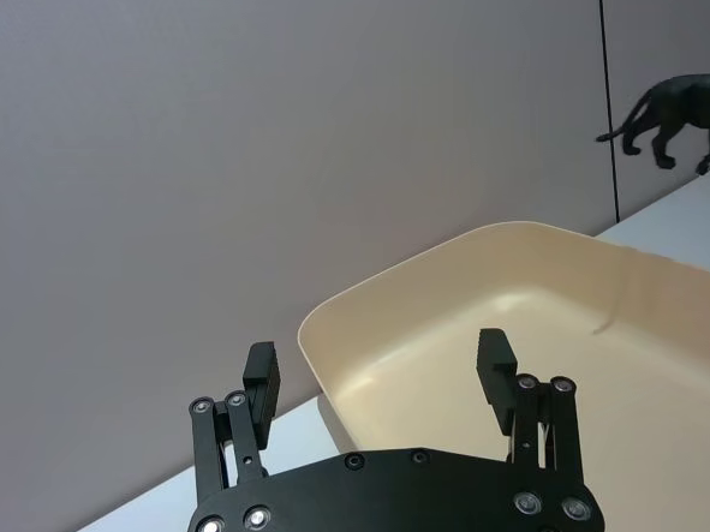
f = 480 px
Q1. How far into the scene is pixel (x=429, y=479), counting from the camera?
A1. about 11.7 cm

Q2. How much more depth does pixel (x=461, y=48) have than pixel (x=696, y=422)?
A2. about 9.8 cm

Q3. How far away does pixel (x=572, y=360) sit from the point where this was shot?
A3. about 38.1 cm

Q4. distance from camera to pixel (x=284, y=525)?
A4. about 11.0 cm

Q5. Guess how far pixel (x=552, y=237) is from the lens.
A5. about 41.6 cm

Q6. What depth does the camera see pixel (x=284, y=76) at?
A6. about 34.2 cm

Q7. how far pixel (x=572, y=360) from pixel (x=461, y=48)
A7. about 27.7 cm

